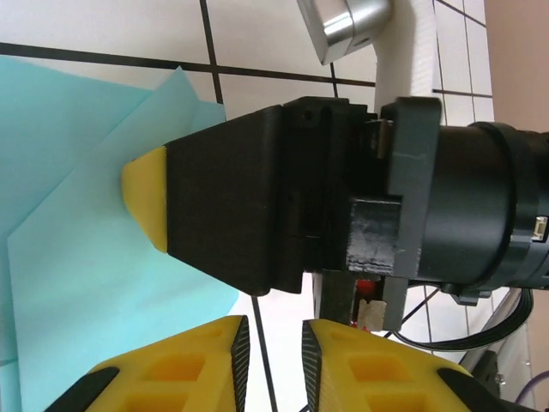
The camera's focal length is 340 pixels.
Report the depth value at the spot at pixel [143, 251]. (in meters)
0.141 meters

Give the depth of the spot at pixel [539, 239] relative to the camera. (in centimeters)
10.0 centimeters

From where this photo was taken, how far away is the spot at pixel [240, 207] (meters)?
0.104 meters

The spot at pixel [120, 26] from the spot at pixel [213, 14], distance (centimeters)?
5.0 centimeters

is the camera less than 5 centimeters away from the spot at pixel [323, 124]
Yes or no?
no

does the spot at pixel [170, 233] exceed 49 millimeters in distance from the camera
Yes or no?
yes

